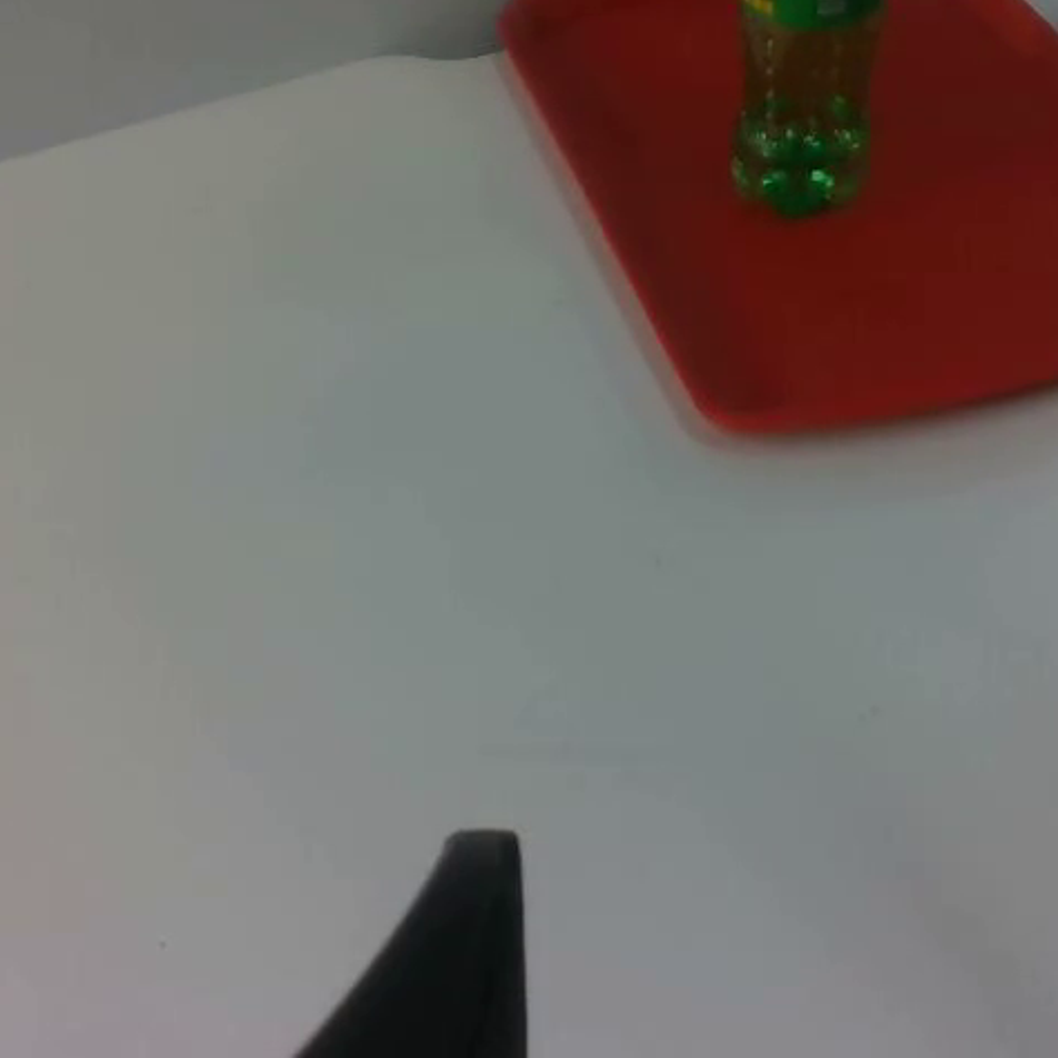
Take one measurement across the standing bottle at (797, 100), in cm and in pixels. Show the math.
True size ≈ 5.5 cm
Edges: (745, 98), (870, 104)
Size in the image = √((870 - 745)² + (104 - 98)²) = 125 px
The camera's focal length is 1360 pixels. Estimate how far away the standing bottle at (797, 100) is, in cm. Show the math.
Distance = focal length · true size / size in the image = 1360 · 5.5 / 125 = 59.8 cm
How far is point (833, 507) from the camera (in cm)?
51.8
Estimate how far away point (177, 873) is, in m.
0.438
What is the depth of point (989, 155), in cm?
64.5
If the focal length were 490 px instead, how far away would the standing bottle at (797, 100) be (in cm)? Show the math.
Distance = focal length · true size / size in the image = 490 · 5.5 / 125 = 21.6 cm
